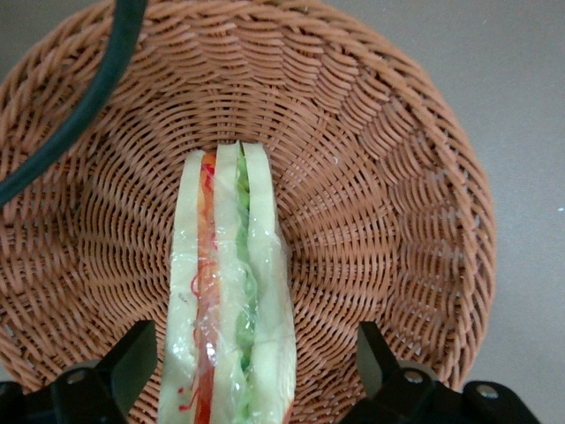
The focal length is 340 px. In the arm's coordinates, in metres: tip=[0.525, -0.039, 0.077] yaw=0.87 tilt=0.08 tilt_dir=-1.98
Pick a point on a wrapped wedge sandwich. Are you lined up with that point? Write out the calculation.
Wrapped wedge sandwich: at (231, 300)
Spot straight below the gripper: (259, 326)
Gap right in the image ≈ -0.011 m
Gap up in the image ≈ 0.017 m
Image right, in the arm's axes = (cos(yaw), sin(yaw)) = (cos(0.87), sin(0.87)) = (0.645, 0.764)
Image up, in the arm's axes = (-sin(yaw), cos(yaw)) = (-0.764, 0.645)
Move = gap right × image right + gap up × image up = -0.011 × (0.645, 0.764) + 0.017 × (-0.764, 0.645) = (-0.020, 0.003) m
New position = tip + move = (0.525, -0.039) + (-0.020, 0.003) = (0.505, -0.036) m
Distance to move = √((-0.020)² + 0.003²) = 0.02022 m
Lined up (within 0.02 m)? 0.02022 ≥ 0.02, so no
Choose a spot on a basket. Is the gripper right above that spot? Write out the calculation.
Basket: at (380, 221)
Spot straight below the gripper: (259, 326)
Gap right in the image ≈ 0.067 m
Gap up in the image ≈ 0.038 m
Image right, in the arm's axes = (cos(yaw), sin(yaw)) = (cos(0.87), sin(0.87)) = (0.645, 0.764)
Image up, in the arm's axes = (-sin(yaw), cos(yaw)) = (-0.764, 0.645)
Move = gap right × image right + gap up × image up = 0.067 × (0.645, 0.764) + 0.038 × (-0.764, 0.645) = (0.014, 0.076) m
New position = tip + move = (0.525, -0.039) + (0.014, 0.076) = (0.539, 0.037) m
Distance to move = √(0.014² + 0.076²) = 0.077 m
Lined up (within 0.02 m)? 0.077 ≥ 0.02, so no
